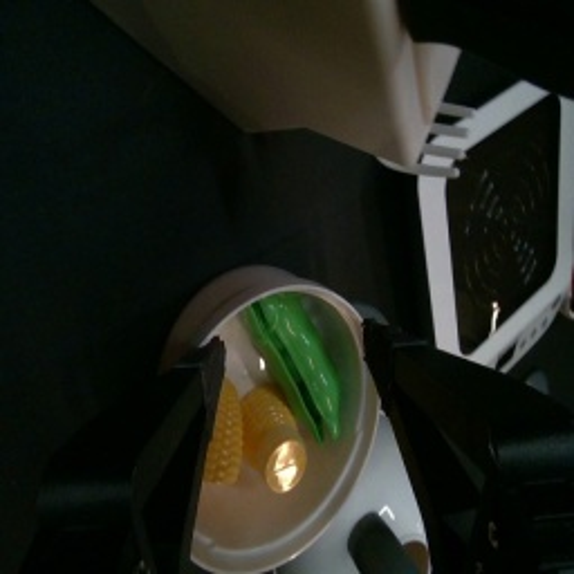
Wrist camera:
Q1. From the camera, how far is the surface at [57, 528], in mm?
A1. 68 millimeters from the camera.

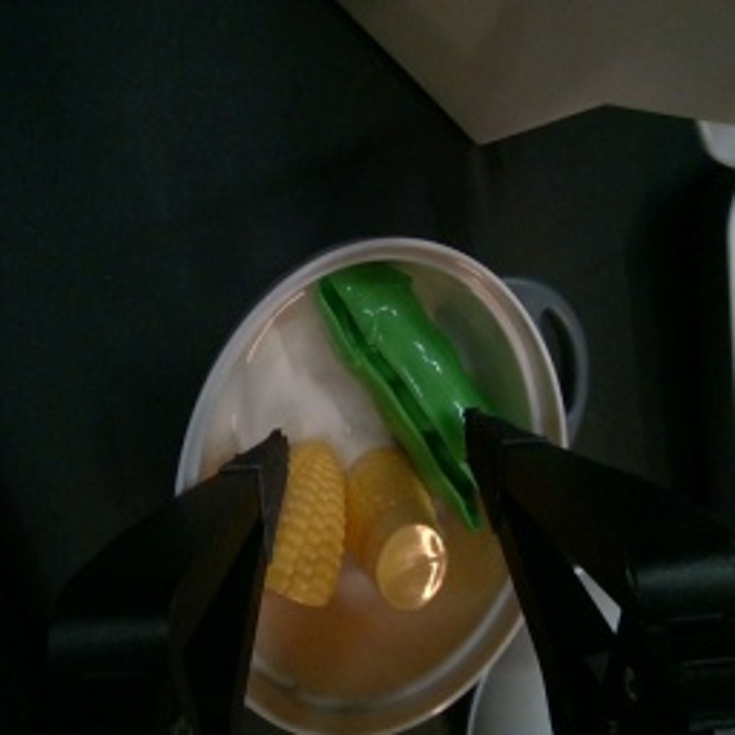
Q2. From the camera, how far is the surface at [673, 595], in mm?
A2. 71 millimeters from the camera.

